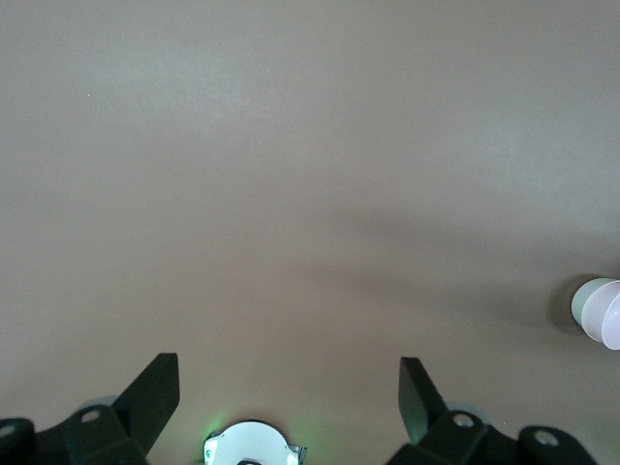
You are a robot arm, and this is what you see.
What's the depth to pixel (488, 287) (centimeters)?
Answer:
67.7 centimeters
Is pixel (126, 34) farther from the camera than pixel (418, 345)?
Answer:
No
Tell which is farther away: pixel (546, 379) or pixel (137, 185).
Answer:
Pixel (546, 379)
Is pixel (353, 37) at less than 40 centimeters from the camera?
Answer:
No
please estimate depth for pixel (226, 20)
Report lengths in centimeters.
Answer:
57.0 centimeters
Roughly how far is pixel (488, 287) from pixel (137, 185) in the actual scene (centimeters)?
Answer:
64.0 centimeters
